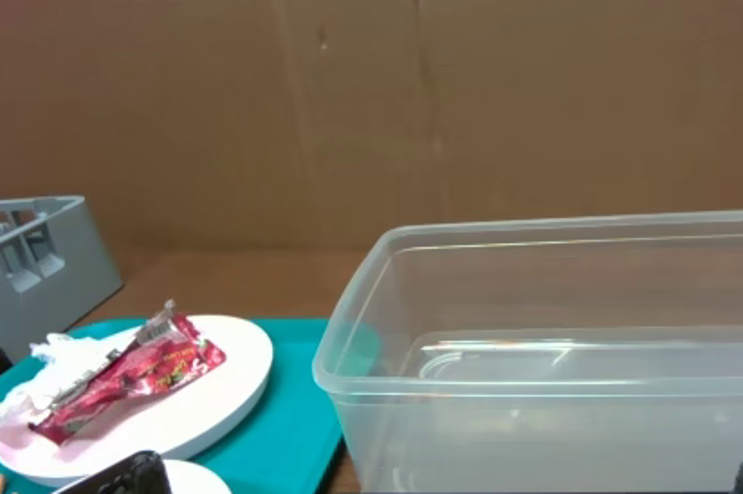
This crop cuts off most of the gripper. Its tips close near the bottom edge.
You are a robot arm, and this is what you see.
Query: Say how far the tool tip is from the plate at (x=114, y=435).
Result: The plate at (x=114, y=435) is 38.8 centimeters away.
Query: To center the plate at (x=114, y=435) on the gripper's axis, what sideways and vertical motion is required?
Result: It's 23.0 centimeters left and 19.7 centimeters down.
